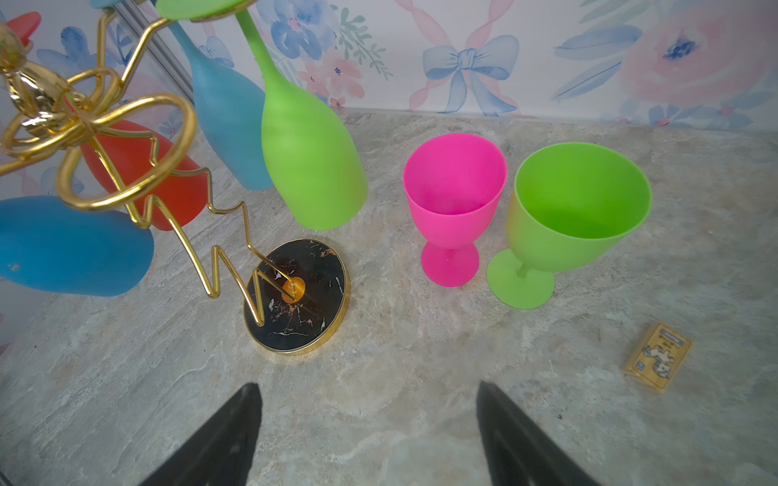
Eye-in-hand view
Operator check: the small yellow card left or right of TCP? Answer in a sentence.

Compared with the jaws, the small yellow card is off to the right.

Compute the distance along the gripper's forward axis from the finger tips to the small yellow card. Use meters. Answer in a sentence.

Ignoring sideways offset, the small yellow card is ahead of the fingertips along the gripper's axis by 0.119 meters.

